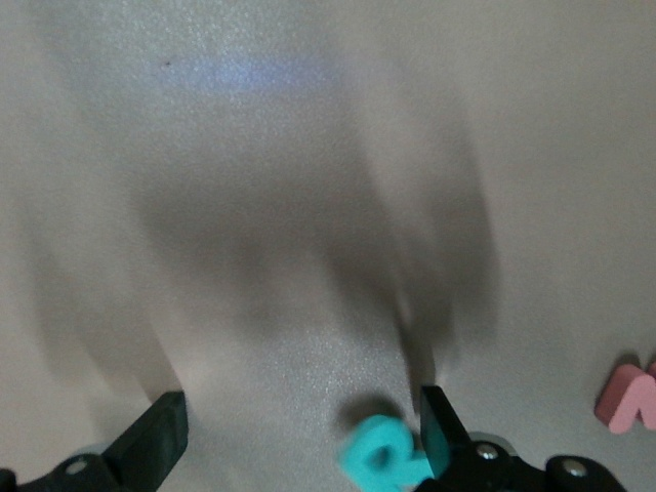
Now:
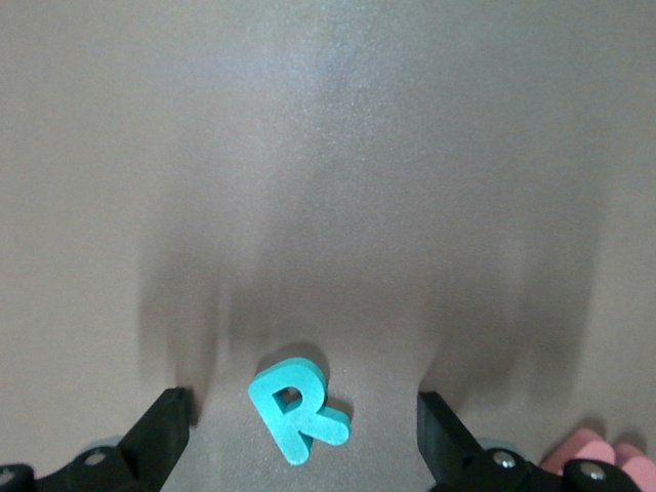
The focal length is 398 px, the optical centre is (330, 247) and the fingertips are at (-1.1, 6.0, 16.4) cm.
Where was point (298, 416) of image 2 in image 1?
[389, 473]
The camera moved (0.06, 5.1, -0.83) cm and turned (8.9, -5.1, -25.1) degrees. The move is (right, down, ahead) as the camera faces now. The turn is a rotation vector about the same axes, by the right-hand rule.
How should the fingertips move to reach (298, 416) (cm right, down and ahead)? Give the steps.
In image 1: (389, 473)
Lens distortion: small
With the camera's turn undone = (389, 473) rotated by (-8.9, 5.1, 25.1) degrees = (304, 576)
Shift in y = 576 - 416 = 160 px
Pixels from centre = 576 - 247 = 329 px
Depth = (focal length * move down - pixels from centre * move ahead) / shift = (398 * 5.1 - 329 * (-0.83)) / 160 = (2029.8 - (-273.07)) / 160 = 2302.87 / 160 = 14.4 cm
Right of the camera = (x - centre x) * depth / focal length = (298 - 330) * 14.4 / 398 = -1.2 cm
Down from the camera = (y - centre y) * depth / focal length = (416 - 247) * 14.4 / 398 = 6.1 cm
Offset = (right, down, depth) - fingertips = (-1.2, 6.1, 14.4) - (-1.1, 6.0, 16.4) = (-0.1, 0.1, -2.0) cm
Between the fingers? yes
